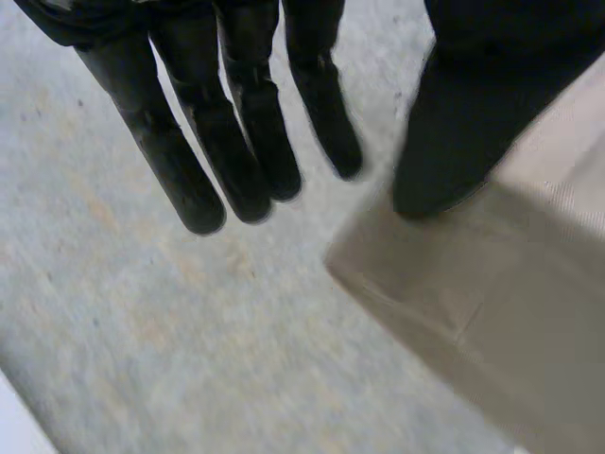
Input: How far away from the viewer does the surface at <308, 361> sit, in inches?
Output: 18.7 inches from the camera.
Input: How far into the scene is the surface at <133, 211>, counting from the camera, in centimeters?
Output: It's roughly 51.8 centimeters from the lens.
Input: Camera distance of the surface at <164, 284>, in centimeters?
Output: I'd say 49.8 centimeters.
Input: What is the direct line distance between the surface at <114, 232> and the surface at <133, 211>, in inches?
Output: My estimate is 1.5 inches.
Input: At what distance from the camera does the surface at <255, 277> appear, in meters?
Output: The surface at <255, 277> sits about 0.495 meters away.
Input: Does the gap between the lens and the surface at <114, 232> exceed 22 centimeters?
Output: yes
